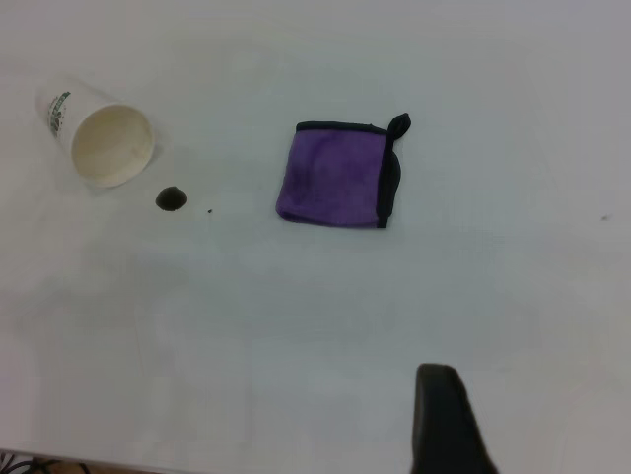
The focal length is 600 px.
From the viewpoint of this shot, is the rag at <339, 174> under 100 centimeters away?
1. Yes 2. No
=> 1. Yes
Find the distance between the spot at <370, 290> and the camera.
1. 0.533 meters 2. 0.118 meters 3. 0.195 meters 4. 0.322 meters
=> 1. 0.533 meters
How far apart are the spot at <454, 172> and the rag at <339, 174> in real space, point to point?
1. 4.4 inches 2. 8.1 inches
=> 1. 4.4 inches
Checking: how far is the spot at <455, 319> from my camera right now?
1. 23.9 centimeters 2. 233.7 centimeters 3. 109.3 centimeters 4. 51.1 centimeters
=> 4. 51.1 centimeters
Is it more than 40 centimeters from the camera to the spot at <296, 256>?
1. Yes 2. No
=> 1. Yes
